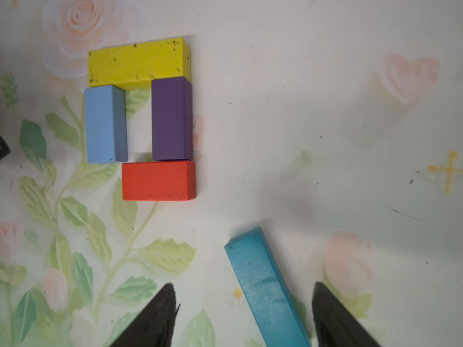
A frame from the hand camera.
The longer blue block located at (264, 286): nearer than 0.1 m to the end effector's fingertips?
yes
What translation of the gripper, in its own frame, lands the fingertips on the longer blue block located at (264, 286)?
0.015 m right, then 0.046 m down, then 0.035 m forward
